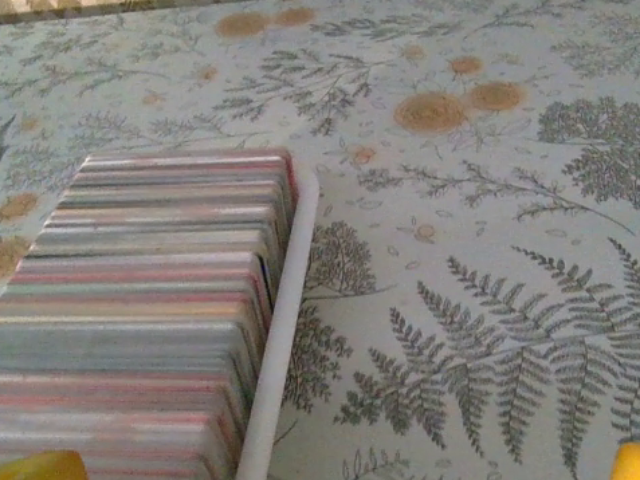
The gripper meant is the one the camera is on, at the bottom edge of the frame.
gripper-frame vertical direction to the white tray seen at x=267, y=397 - down
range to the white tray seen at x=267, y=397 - 15.2 centimetres
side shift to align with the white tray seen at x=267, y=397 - 2.3 centimetres left
